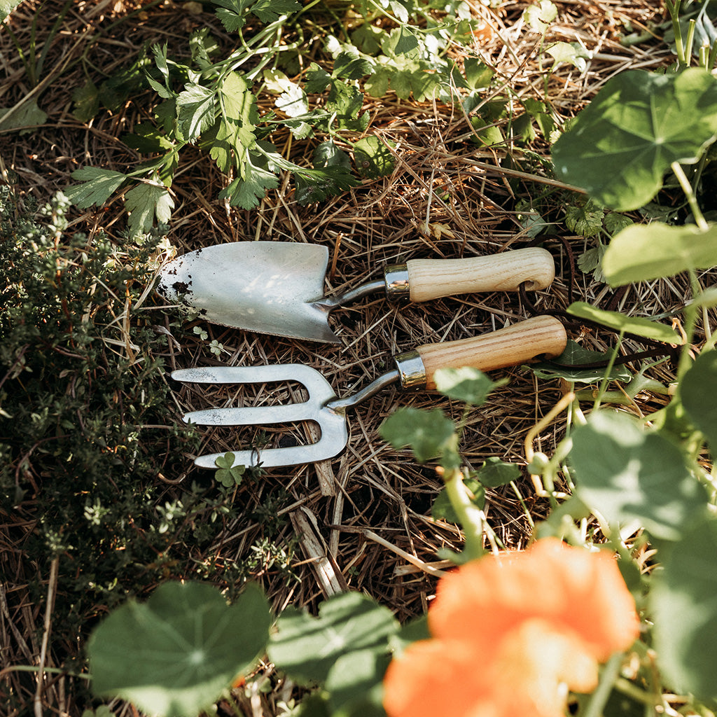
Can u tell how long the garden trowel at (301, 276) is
It measures roughly 29.3 centimetres.
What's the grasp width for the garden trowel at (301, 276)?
About 7.0 centimetres.
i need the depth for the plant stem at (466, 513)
About 44.4 centimetres.
